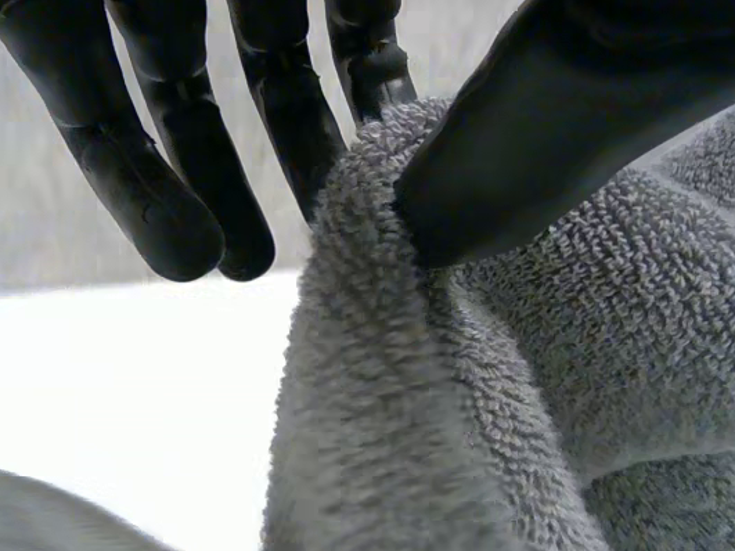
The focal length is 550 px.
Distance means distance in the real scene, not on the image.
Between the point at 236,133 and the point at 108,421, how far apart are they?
0.41 metres

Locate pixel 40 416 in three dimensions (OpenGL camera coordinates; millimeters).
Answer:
(-240, -103, -385)

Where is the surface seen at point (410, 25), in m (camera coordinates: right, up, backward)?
(0.060, 0.351, -0.768)

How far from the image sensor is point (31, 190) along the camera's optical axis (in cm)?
57.2

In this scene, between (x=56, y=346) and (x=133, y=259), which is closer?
(x=56, y=346)

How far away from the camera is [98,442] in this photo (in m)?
0.36

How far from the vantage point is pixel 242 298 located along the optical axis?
0.65 metres

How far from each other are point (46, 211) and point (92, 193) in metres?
0.05

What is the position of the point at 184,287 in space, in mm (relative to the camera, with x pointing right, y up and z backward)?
(-228, -15, -668)

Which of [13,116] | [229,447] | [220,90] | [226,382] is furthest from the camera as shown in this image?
[220,90]

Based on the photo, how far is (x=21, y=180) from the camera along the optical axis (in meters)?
0.56

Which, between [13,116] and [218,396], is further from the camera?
[13,116]

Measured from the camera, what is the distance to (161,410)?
40.9cm

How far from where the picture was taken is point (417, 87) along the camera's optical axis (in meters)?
0.81

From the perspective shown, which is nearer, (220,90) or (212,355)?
(212,355)

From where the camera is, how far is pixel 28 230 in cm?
58.1

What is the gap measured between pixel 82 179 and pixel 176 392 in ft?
1.01

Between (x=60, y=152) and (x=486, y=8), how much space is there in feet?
2.09

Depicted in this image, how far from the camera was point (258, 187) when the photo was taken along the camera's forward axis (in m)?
0.71

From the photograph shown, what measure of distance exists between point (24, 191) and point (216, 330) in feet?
0.86

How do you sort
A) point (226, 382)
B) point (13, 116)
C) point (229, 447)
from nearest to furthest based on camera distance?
point (229, 447) → point (226, 382) → point (13, 116)

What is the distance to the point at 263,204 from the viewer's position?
0.73 m

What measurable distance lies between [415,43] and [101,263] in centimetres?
52.1
